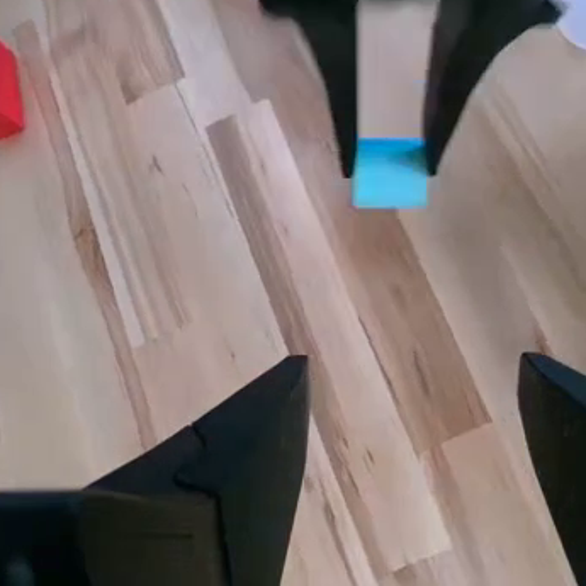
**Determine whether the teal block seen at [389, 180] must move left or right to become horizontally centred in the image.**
left

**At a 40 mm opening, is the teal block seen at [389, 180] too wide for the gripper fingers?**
nope

